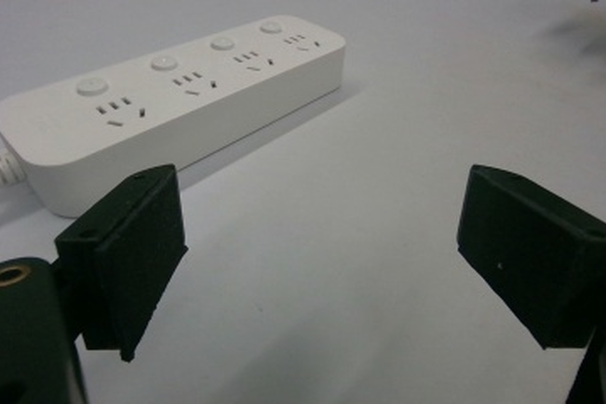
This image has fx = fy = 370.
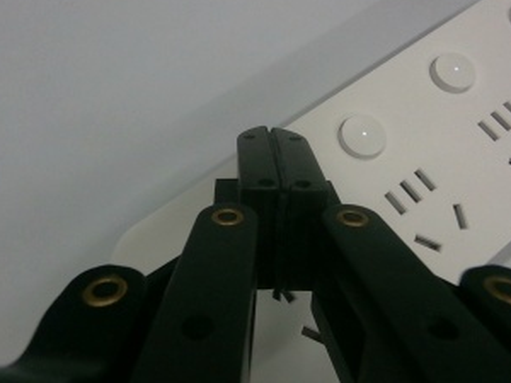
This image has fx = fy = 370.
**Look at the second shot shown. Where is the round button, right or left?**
Right

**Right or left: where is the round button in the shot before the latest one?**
Left

